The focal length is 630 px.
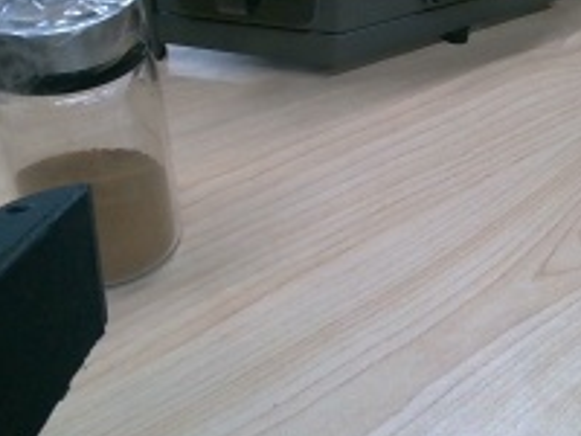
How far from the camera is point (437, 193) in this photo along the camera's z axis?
0.333 meters

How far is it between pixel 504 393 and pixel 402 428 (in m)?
0.042

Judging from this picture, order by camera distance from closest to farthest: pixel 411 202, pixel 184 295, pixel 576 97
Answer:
pixel 184 295 < pixel 411 202 < pixel 576 97

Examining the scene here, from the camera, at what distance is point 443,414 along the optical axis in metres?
0.232

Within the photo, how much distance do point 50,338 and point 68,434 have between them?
0.164 m

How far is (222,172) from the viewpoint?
13.77 inches

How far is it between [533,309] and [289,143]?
0.168 m

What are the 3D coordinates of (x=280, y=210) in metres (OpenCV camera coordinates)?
(-0.005, -0.004, 0.324)

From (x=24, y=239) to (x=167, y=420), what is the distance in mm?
171

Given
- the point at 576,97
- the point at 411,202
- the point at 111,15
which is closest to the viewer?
the point at 111,15

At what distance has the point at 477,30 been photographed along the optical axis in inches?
19.49

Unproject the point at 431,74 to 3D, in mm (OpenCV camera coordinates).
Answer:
(100, -102, 437)

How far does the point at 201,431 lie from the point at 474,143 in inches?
9.09

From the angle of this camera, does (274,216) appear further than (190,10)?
No

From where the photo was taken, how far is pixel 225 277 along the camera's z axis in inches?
11.36

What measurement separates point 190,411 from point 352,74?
275 mm

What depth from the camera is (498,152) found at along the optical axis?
0.361 m

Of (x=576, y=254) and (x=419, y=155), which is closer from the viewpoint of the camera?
(x=576, y=254)

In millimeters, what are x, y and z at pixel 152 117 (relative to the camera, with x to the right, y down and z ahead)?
(-56, -42, 262)

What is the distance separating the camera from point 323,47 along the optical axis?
0.419 m

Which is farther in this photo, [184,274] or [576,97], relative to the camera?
[576,97]

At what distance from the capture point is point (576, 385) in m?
0.239

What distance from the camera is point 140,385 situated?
0.246 meters
